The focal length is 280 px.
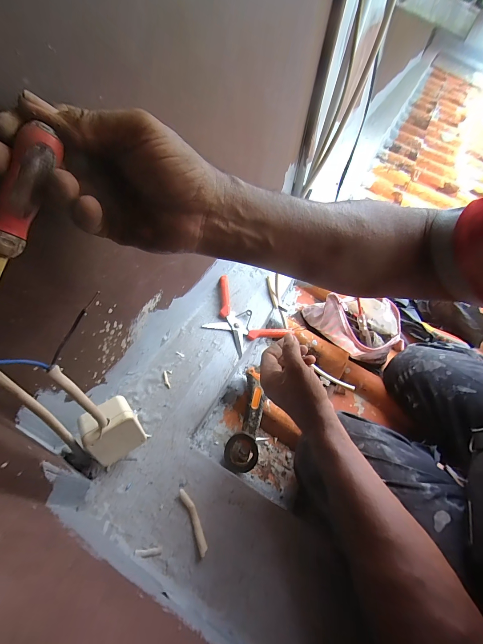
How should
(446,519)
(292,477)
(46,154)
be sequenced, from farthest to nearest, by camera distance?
(292,477)
(446,519)
(46,154)

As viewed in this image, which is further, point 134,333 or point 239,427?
point 239,427

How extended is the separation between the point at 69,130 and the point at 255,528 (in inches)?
17.73

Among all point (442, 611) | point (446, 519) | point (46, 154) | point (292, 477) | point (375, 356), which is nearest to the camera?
point (46, 154)

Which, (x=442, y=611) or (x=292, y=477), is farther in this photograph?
(x=292, y=477)

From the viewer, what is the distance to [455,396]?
0.471 meters

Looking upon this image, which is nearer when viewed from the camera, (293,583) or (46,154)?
(46,154)

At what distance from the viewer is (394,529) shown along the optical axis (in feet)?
0.873

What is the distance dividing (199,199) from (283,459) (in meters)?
0.451

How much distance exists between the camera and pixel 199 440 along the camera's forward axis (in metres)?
0.478

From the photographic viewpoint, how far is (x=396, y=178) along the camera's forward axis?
4.171ft

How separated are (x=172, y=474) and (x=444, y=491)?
1.107 ft

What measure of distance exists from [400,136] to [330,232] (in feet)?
5.939

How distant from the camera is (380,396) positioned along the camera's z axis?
59.7 centimetres

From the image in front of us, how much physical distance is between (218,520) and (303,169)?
31.20 inches

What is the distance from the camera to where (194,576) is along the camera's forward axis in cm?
31.6

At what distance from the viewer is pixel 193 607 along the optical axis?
287 millimetres

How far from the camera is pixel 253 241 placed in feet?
0.795

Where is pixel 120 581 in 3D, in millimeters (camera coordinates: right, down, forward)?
(-97, 208, 222)

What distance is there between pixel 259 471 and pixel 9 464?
36.3 cm

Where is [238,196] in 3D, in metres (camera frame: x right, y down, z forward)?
(-0.003, -0.100, 0.221)

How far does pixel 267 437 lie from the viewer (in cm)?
50.0

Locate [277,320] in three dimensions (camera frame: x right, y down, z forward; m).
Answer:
(0.081, -0.002, 0.623)
